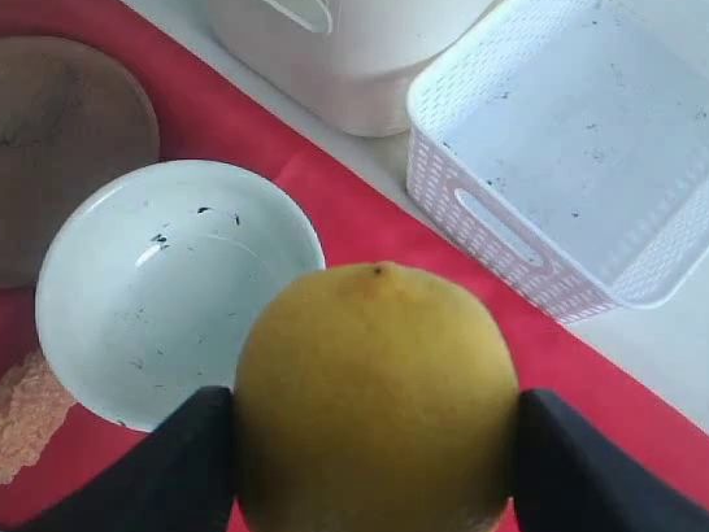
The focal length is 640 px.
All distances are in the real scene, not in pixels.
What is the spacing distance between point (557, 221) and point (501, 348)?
0.894ft

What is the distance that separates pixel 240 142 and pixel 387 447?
0.291 meters

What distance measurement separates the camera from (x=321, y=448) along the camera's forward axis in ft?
0.325

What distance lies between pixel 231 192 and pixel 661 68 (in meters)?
0.281

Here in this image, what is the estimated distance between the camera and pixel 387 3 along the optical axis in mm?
254

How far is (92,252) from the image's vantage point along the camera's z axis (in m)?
0.314

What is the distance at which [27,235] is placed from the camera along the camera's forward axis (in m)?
0.344

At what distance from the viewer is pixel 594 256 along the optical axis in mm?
361

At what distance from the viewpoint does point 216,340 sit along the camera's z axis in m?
0.332

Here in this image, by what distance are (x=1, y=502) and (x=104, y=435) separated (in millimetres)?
53

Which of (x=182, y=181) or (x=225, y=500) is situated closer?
(x=225, y=500)

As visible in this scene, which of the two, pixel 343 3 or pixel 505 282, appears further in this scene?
pixel 505 282

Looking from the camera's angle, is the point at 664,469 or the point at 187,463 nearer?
the point at 187,463

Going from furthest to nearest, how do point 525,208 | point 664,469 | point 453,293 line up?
1. point 525,208
2. point 664,469
3. point 453,293

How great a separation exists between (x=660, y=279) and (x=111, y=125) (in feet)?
0.970

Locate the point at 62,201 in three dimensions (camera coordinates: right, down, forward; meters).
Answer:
(-0.156, -0.035, 0.351)

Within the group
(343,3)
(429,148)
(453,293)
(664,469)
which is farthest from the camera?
(664,469)

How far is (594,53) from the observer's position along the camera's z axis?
0.402 m

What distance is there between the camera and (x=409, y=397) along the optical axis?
0.099 meters

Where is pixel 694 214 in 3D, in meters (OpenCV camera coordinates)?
(0.175, -0.027, 0.329)

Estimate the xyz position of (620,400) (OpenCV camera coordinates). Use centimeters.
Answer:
(13.6, 6.9, 32.7)

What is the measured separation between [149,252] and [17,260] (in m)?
0.067

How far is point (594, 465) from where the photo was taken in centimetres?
8.8
